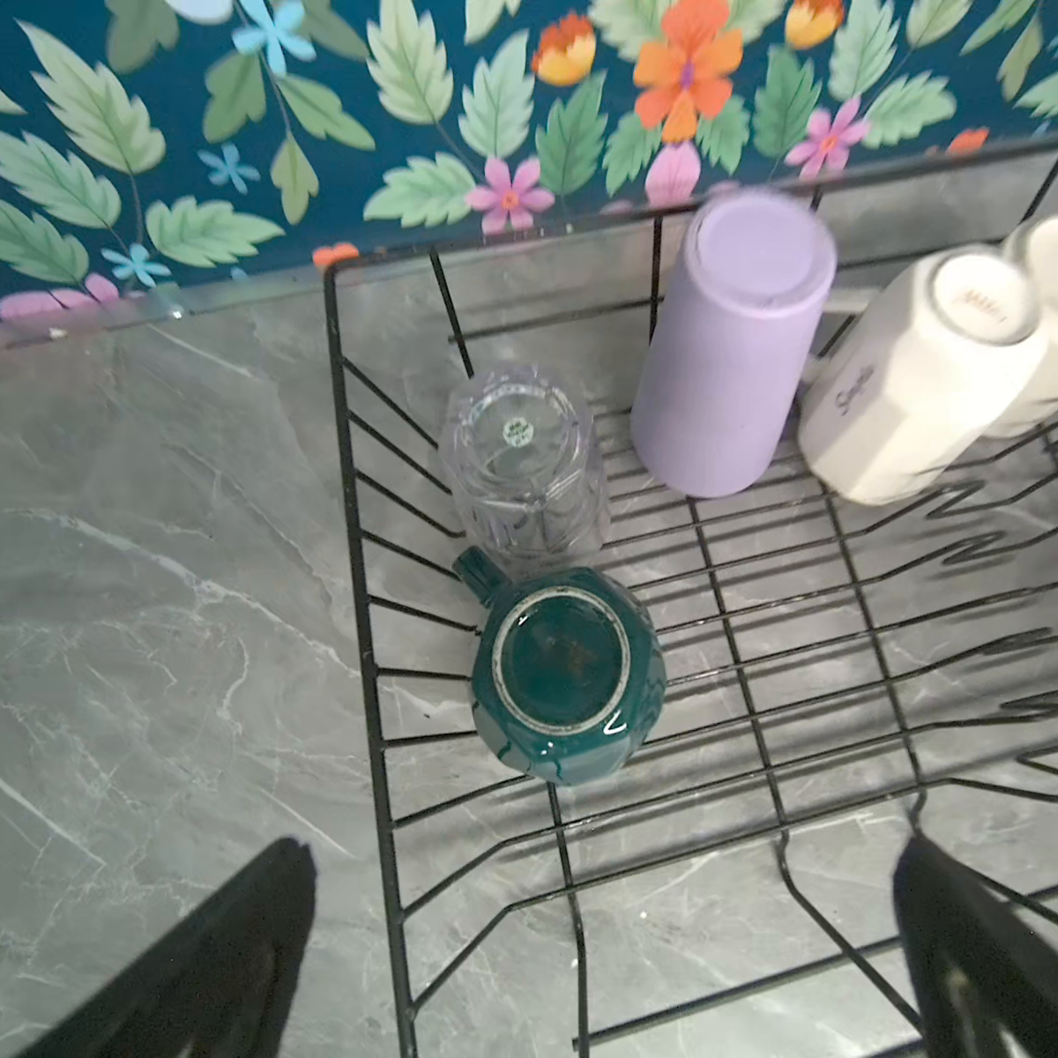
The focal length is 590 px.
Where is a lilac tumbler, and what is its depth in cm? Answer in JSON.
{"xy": [755, 266], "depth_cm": 22.4}
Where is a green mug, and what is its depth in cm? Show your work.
Pixel: (566, 681)
Edge pixels: (473, 672), (660, 648)
Span in the image = √((660 − 473)² + (672 − 648)²) = 189 px
Actual span ≈ 6.2 cm
Depth = focal length × actual span / span in the image = 590 × 6.2 / 189 = 19.4 cm
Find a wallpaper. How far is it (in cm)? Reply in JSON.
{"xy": [43, 156], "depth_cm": 31.8}
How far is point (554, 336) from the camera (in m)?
0.397
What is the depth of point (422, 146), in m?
0.369
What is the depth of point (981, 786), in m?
0.316
